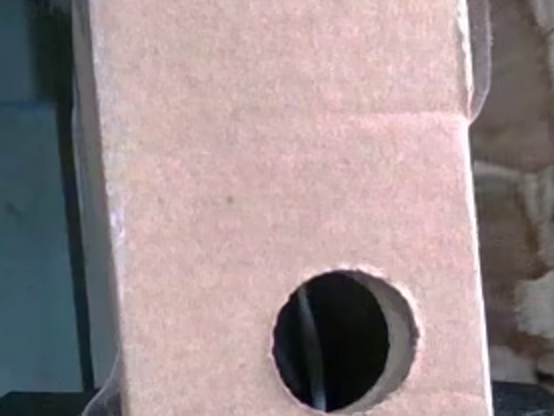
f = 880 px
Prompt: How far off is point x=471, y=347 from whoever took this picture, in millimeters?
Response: It's 119 mm away.

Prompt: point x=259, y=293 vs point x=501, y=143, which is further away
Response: The more distant is point x=501, y=143.

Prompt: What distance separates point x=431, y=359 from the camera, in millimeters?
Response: Somewhere near 117 mm.

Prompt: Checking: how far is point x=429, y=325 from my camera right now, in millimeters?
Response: The camera is 118 mm from point x=429, y=325.

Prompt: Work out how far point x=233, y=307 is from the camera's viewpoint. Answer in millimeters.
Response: Roughly 112 mm from the viewpoint.

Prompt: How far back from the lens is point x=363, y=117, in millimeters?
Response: 119 mm.

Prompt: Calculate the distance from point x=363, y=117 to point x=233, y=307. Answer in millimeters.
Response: It's about 31 mm.

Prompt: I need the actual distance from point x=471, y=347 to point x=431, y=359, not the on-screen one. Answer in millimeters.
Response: Close to 6 mm.

